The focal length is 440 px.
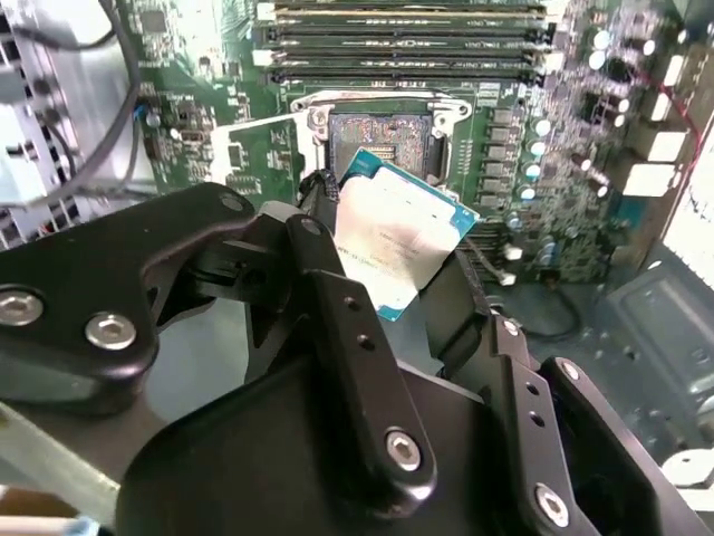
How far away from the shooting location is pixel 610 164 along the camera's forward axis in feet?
0.867

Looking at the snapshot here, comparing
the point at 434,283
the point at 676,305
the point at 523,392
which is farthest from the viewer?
the point at 676,305

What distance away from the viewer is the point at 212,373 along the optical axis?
0.803 ft

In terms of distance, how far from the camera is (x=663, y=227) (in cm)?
25.0

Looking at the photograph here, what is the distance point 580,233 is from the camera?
0.293 metres

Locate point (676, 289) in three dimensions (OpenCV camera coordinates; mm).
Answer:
(169, 13, 231)

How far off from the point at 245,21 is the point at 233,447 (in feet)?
0.767

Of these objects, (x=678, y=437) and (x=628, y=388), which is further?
(x=628, y=388)

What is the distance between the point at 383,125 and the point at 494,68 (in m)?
0.067

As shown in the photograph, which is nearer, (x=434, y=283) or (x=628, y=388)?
(x=434, y=283)

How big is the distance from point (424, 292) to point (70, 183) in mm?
179

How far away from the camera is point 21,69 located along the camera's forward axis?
0.830 feet

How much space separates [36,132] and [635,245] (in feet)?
1.070

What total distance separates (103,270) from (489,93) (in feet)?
0.757

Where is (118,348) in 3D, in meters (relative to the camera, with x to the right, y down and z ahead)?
(-0.033, 0.012, 0.062)

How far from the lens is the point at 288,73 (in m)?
0.242

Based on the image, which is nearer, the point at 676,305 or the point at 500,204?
the point at 676,305

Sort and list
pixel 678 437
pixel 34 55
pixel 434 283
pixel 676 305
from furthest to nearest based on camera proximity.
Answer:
pixel 34 55, pixel 676 305, pixel 678 437, pixel 434 283

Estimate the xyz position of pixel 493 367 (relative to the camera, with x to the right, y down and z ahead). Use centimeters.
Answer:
(3.2, 2.4, 10.4)

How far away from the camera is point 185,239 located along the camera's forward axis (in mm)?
89

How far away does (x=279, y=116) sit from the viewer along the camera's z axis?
0.257 meters

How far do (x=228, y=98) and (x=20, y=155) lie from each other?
0.108 m

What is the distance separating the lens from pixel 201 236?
3.65 inches
